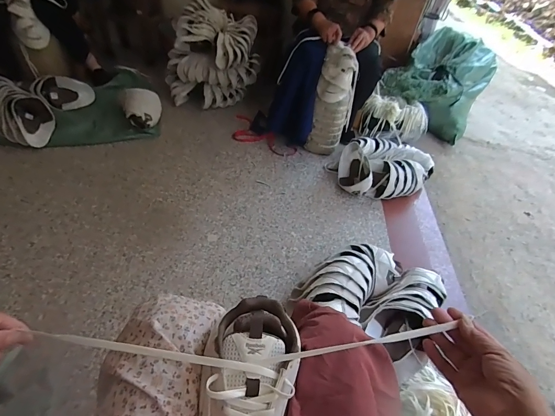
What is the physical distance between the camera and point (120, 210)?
112.5 centimetres

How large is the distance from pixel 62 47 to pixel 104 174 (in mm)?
831

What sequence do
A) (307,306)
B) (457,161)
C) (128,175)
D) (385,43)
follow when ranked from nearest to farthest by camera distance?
(307,306) < (128,175) < (457,161) < (385,43)

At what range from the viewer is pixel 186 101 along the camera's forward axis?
1.748 meters

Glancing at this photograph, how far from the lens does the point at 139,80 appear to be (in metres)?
1.841

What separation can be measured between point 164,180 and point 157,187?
4.6 cm

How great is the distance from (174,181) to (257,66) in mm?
973

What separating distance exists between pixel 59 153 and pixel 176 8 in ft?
4.356

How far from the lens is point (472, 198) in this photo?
158.1 cm

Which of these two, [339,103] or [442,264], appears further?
[339,103]

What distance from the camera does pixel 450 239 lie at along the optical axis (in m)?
1.288

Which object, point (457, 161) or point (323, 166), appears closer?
point (323, 166)

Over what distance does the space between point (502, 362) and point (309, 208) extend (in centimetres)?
95.5

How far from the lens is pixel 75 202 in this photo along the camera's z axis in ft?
3.701

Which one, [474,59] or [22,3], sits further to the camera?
[474,59]

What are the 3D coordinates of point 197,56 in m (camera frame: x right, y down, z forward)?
(-0.424, -0.802, 1.667)

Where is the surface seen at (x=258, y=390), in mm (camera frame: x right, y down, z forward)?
(-21, 205, 354)

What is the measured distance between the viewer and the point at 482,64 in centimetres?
202.5

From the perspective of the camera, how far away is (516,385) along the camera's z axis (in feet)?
0.995

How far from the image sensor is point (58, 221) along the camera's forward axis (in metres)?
1.052

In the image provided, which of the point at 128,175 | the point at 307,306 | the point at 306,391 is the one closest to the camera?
the point at 306,391

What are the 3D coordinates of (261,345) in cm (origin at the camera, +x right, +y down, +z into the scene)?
(-2.0, 16.3, 37.4)

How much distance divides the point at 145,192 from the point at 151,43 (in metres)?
1.381
